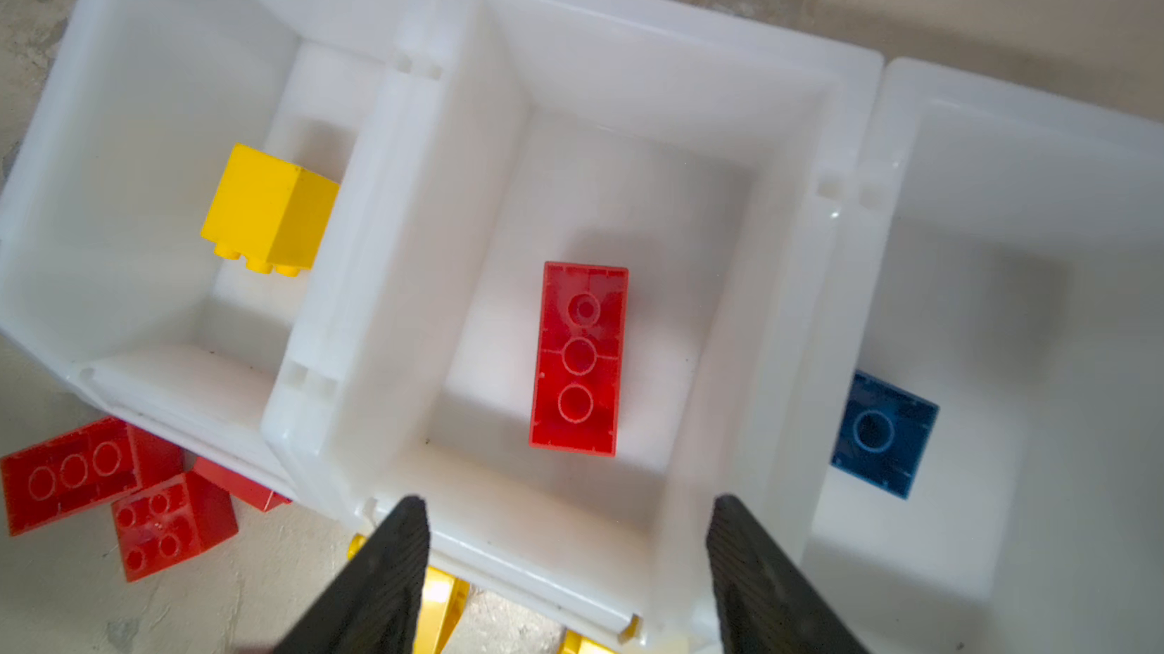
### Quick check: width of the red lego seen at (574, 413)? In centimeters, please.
Maybe 3.1cm.

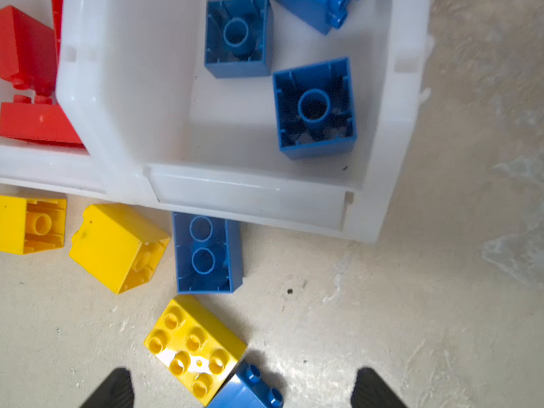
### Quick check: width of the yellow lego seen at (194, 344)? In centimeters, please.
Maybe 4.7cm.

